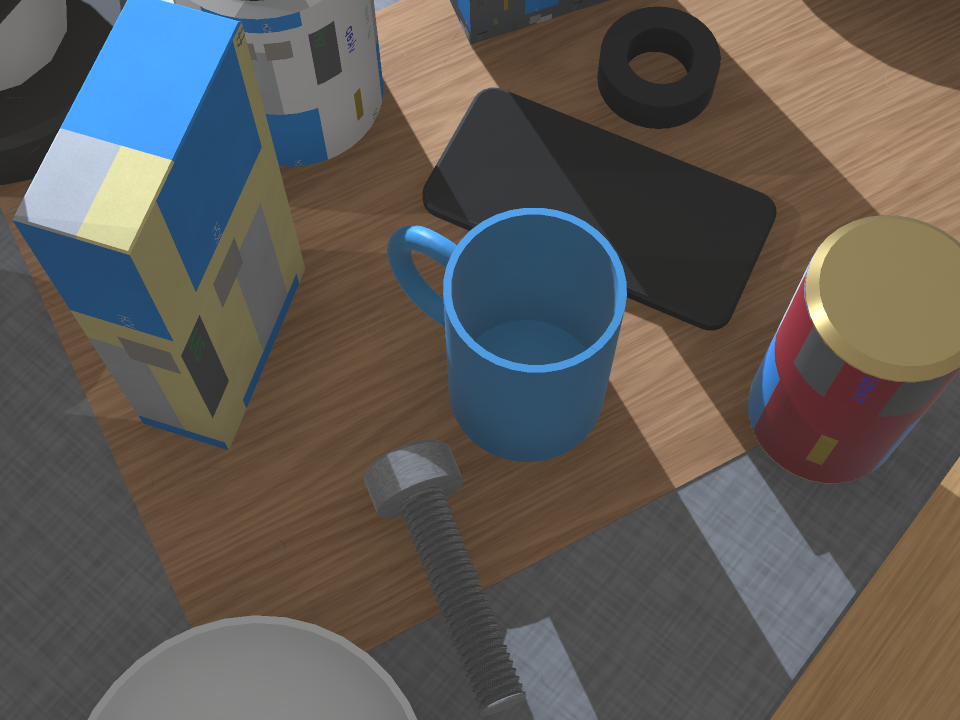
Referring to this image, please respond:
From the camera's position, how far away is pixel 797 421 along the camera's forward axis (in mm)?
538

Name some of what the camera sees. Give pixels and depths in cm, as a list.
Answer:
- box (170, 219): 44.6 cm

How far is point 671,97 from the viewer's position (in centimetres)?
63.8

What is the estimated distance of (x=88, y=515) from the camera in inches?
22.76

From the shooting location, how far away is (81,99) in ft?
1.454

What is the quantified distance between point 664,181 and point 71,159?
293mm

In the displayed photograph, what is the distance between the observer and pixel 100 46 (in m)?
0.630

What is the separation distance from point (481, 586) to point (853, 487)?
0.168 metres

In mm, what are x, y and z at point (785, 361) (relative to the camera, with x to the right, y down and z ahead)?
(117, 1, 522)

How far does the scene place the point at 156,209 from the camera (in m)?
0.432

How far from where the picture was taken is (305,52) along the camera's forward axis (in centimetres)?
56.2

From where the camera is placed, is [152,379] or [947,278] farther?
[152,379]

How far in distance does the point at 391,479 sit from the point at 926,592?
1038 mm

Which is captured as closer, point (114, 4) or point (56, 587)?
point (56, 587)

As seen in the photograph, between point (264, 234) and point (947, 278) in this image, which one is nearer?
point (947, 278)

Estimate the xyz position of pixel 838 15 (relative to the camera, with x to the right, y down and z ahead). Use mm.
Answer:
(179, -172, 679)

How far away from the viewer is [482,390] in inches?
20.76

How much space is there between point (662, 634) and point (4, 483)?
0.937ft
